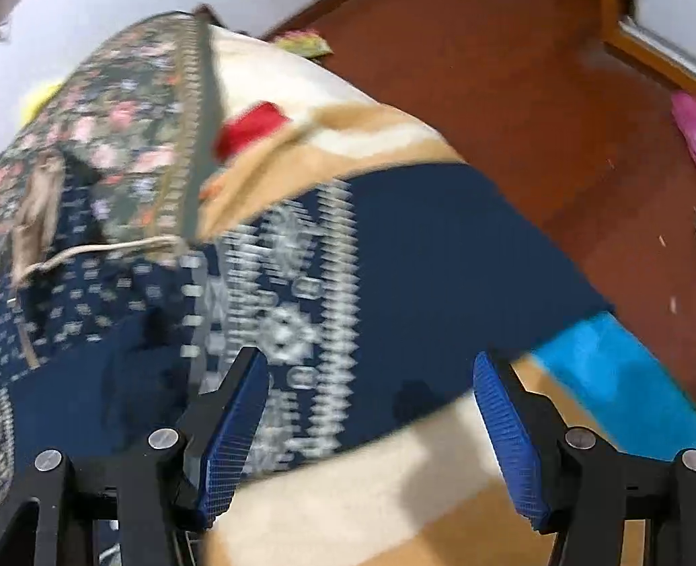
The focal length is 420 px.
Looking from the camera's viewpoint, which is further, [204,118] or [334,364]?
[204,118]

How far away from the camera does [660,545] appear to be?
4.9 centimetres

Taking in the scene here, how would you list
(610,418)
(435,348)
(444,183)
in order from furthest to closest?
(444,183), (435,348), (610,418)

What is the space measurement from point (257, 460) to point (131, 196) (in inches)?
12.10

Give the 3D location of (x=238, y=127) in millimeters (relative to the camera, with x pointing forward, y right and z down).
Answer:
(400, -115, -159)

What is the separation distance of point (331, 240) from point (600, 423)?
0.16 metres

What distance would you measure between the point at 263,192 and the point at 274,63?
0.895 feet

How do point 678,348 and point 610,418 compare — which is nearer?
point 610,418

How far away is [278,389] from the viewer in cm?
20.3

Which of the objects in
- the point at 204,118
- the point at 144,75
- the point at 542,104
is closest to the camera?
the point at 204,118

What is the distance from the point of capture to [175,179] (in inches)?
14.31

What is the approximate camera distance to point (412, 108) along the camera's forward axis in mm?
982

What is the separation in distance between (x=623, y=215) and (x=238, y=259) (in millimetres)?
712

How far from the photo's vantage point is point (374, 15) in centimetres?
123.0

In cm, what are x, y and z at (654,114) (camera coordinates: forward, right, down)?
(66.7, 66.8, -35.7)

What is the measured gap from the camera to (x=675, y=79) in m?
0.61

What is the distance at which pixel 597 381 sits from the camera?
0.15 metres

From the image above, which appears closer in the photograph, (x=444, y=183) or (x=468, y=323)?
(x=468, y=323)

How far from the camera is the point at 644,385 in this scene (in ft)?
0.47

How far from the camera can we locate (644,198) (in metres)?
0.63

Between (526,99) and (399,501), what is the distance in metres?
0.94

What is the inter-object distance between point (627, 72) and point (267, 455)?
1063mm

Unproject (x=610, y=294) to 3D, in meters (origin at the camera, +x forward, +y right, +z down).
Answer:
(0.612, 0.449, 0.027)
